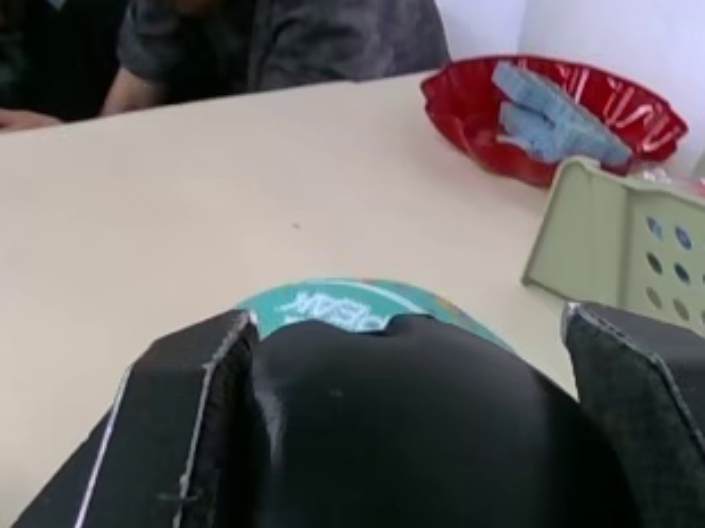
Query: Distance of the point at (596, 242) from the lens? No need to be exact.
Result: Approx. 57 cm.
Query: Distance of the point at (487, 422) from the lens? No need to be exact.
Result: Approx. 8 cm.
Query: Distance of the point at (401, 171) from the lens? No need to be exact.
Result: Approx. 77 cm.
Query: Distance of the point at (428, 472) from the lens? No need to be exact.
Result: Approx. 7 cm.
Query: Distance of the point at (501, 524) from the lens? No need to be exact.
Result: Approx. 7 cm.
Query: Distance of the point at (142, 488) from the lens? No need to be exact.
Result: Approx. 6 cm.
